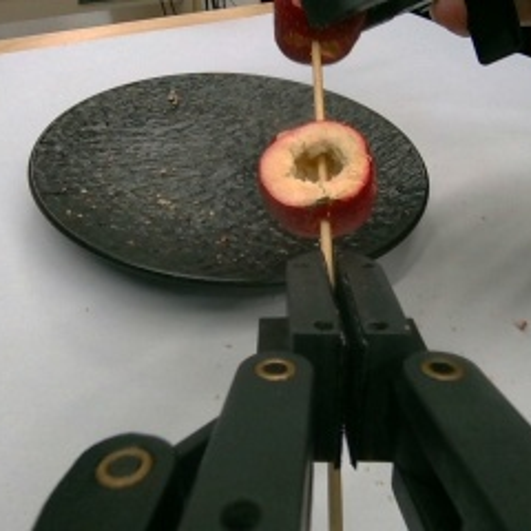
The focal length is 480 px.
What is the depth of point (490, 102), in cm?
40.1
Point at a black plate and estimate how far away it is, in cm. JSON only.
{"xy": [144, 155], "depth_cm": 26.9}
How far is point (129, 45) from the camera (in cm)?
41.6
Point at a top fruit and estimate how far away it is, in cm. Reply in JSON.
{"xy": [295, 34], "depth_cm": 15.3}
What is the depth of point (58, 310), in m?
0.198
